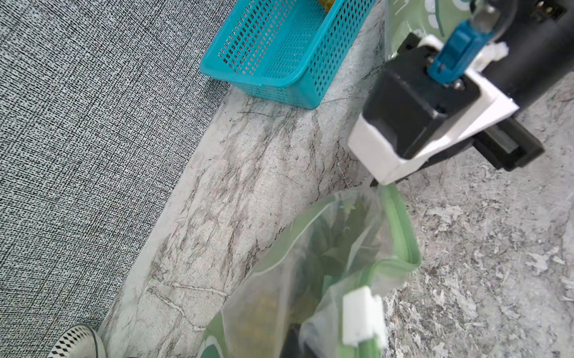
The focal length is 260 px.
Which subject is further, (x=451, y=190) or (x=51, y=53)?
(x=51, y=53)

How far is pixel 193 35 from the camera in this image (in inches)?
23.90

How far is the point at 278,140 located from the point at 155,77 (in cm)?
32.2

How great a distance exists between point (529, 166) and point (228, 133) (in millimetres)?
467

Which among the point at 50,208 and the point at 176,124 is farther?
the point at 176,124

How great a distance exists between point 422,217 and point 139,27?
60.3 cm

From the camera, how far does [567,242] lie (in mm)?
225

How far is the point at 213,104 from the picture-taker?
63.5cm

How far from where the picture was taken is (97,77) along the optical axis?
0.50 meters

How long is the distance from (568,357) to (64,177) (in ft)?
2.38

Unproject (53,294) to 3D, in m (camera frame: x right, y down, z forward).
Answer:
(-0.456, 0.213, 0.512)

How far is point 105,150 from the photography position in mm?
532

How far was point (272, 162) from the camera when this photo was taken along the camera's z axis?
441 millimetres

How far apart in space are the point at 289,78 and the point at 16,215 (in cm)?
51.3

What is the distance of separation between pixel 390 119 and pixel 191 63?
61.9 centimetres

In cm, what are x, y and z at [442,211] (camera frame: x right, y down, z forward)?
(18.0, 3.5, 28.6)

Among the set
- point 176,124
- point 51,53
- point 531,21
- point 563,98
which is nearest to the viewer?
point 531,21

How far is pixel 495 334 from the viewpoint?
22.4 centimetres

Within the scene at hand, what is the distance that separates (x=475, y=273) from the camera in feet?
0.82

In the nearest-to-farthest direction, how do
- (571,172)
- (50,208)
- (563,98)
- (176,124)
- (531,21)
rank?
1. (531,21)
2. (571,172)
3. (563,98)
4. (50,208)
5. (176,124)

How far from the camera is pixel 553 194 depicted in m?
0.24

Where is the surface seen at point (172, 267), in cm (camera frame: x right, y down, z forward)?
(-20.4, 15.0, 46.1)
